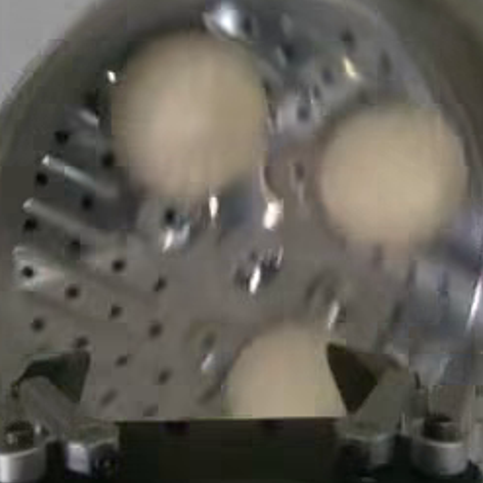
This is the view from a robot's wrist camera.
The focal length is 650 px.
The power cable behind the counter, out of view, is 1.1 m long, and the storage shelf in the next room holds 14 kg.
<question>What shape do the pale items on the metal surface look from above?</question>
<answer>Round</answer>
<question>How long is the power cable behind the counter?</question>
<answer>1.1 m</answer>
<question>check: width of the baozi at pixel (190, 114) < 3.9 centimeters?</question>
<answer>No.</answer>
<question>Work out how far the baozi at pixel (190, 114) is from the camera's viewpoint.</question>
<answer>The depth is 28.8 centimeters.</answer>
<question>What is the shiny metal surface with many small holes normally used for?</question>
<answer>Steaming or draining food</answer>
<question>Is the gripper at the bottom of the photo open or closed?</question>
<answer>Open</answer>
